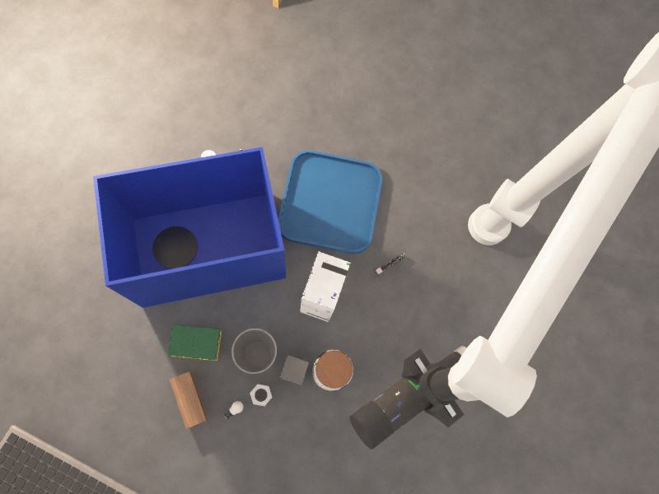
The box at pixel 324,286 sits 933 mm from the camera.
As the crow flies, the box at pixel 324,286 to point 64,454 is 582 mm.
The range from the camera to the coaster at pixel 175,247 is 1093 mm.
